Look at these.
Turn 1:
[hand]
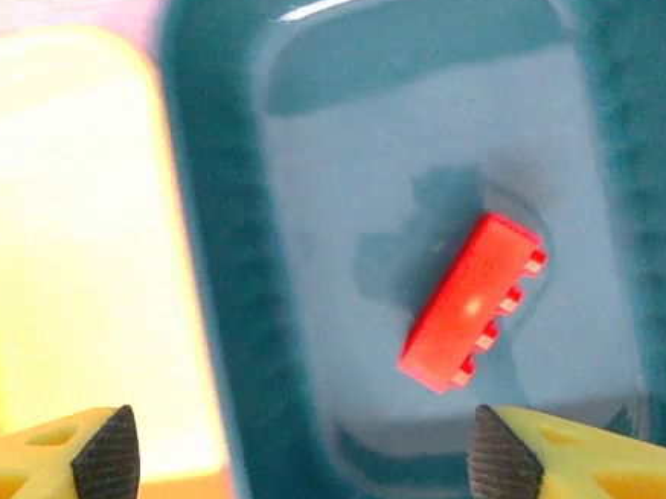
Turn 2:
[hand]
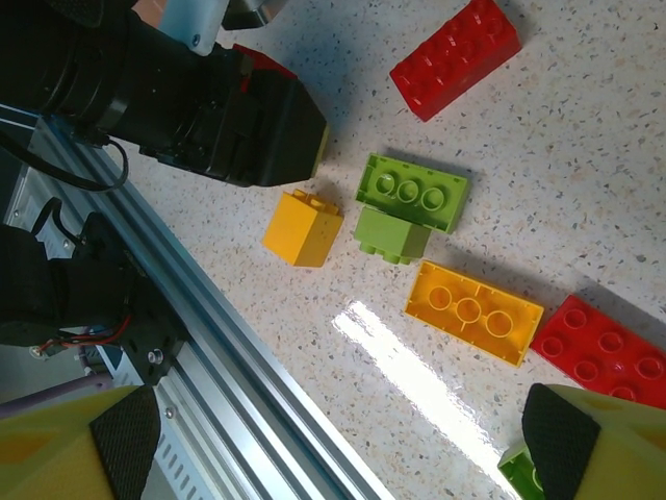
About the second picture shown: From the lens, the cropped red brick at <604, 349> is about 17 centimeters away.
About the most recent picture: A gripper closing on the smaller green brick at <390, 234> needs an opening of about 2 centimeters.
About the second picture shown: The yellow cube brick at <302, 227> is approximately 4 centimeters in width.
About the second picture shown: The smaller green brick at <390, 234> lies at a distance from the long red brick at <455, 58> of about 10 centimeters.
